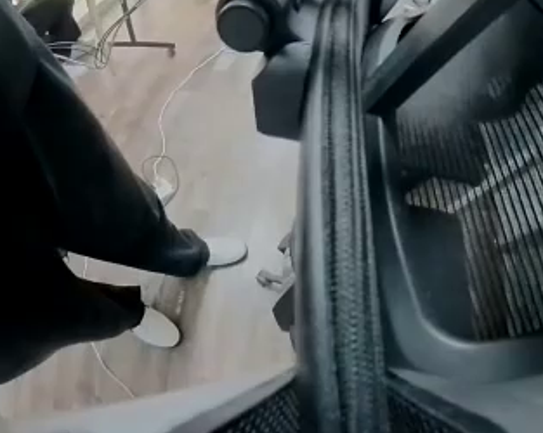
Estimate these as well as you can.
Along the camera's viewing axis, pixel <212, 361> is 0.96 m out.
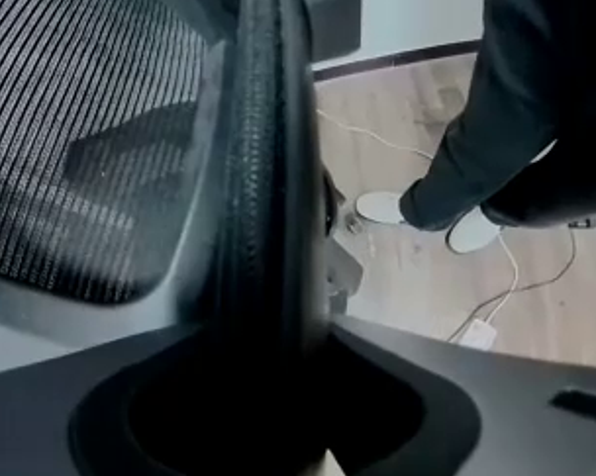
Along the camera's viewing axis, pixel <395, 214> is 1.00 m out.
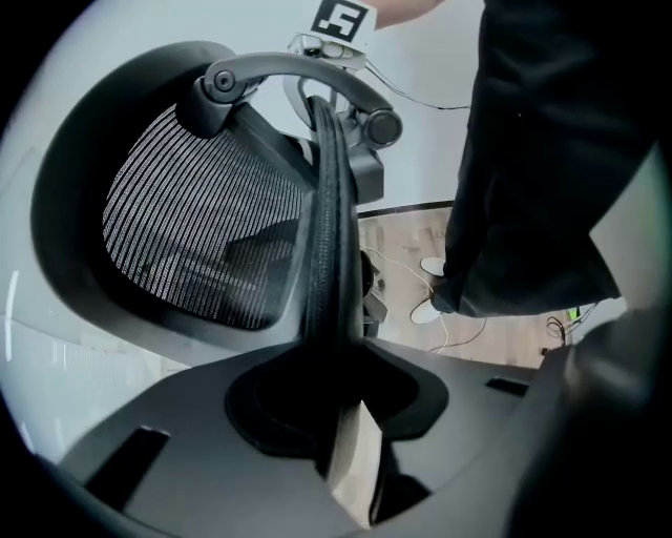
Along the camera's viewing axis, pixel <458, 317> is 0.83 m out.
